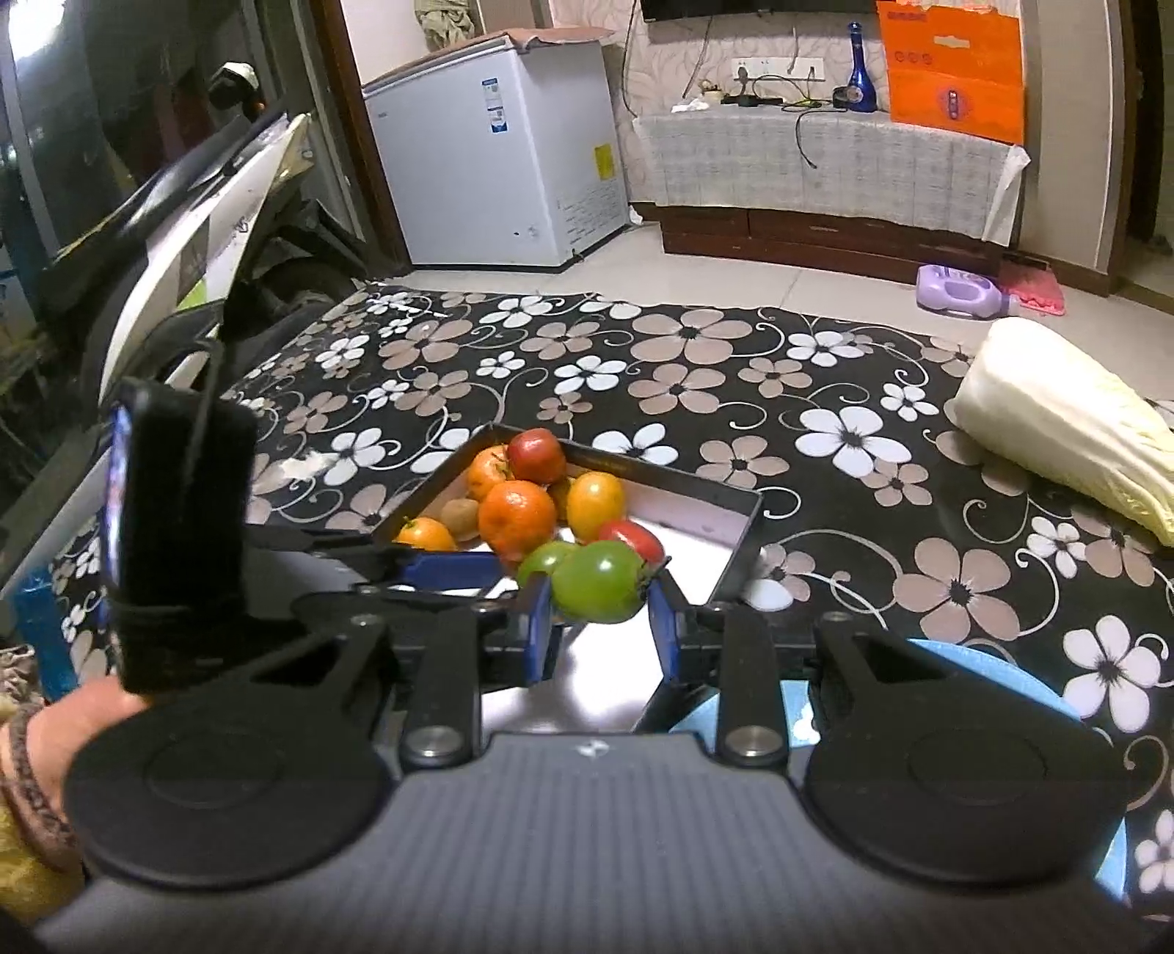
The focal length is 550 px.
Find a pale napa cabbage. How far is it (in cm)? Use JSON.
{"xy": [1033, 398], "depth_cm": 23.3}
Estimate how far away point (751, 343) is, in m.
0.433
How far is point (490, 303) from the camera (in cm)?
58.6
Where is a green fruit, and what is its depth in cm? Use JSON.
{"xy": [601, 581], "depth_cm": 13.8}
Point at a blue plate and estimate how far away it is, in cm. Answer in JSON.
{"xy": [1029, 680], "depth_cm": 14.9}
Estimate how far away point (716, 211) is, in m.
1.658
